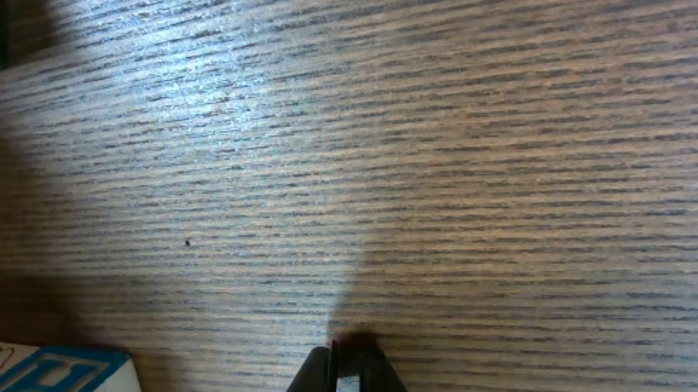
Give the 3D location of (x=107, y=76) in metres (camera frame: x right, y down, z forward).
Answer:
(-0.048, -0.024, 0.092)

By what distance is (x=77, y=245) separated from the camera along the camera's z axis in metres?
0.109

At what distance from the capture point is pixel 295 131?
3.31 inches

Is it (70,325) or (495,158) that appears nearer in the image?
(495,158)

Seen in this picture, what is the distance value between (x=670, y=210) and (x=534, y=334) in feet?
0.100

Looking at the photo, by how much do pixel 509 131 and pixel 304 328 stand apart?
0.188ft

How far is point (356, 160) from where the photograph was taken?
0.271 feet

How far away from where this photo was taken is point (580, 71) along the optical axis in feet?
0.224

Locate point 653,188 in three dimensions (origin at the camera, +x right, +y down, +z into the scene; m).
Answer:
(0.047, -0.001, 0.070)

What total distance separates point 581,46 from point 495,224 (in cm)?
3.1

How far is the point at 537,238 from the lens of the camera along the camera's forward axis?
0.255 feet

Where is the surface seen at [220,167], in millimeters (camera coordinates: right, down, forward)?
(-25, -6, 91)

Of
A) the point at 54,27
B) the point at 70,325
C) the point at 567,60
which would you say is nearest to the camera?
the point at 567,60

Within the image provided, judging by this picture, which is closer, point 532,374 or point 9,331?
point 532,374

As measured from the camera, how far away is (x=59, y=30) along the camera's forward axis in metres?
0.092

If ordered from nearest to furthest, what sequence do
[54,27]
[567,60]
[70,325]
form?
[567,60]
[54,27]
[70,325]

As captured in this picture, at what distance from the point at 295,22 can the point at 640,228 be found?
0.065 meters

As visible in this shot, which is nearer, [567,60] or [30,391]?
[567,60]

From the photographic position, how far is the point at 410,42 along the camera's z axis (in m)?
0.074

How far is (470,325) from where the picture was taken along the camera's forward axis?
8.7 cm

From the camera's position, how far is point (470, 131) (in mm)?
75

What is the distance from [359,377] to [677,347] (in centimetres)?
5.7
